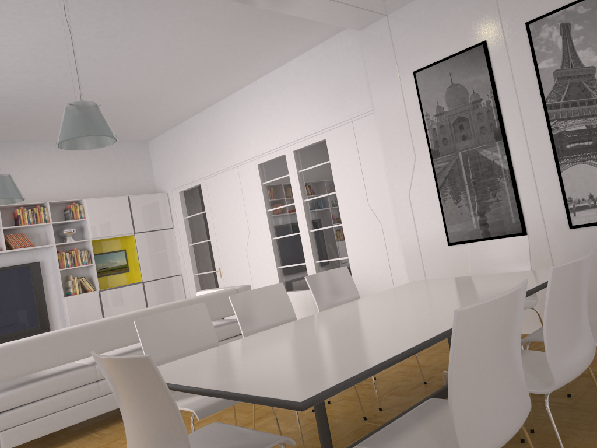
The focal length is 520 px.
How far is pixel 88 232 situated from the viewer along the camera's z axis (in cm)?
814

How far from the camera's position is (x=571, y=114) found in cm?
418

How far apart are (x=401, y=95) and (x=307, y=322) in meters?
3.15

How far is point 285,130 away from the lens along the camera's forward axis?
6.87 metres

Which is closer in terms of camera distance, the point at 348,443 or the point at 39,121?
the point at 348,443

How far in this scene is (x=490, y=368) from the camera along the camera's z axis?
1.57 m

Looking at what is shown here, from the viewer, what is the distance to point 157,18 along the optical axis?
4869 millimetres

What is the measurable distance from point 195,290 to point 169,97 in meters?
3.36

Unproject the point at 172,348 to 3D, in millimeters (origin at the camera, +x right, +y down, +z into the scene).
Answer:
(-730, 782, 2988)

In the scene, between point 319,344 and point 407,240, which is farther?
point 407,240

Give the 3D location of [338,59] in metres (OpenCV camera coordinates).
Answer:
(0.47, -1.81, 6.10)

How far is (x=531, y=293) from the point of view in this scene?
2.70 meters

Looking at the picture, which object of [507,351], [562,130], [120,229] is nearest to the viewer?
[507,351]

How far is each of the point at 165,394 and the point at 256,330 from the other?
1.74 metres

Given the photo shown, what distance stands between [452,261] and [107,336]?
3248 millimetres

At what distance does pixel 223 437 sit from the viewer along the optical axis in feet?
6.79

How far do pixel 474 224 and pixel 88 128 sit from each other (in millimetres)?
3472

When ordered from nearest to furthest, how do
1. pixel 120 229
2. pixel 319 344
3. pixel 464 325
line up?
pixel 464 325
pixel 319 344
pixel 120 229

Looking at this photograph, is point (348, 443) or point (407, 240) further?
point (407, 240)

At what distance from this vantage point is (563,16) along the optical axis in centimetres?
415

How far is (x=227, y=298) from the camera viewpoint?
512 centimetres

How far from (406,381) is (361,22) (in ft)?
11.8

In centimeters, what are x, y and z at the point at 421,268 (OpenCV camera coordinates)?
(128, 57, 536)
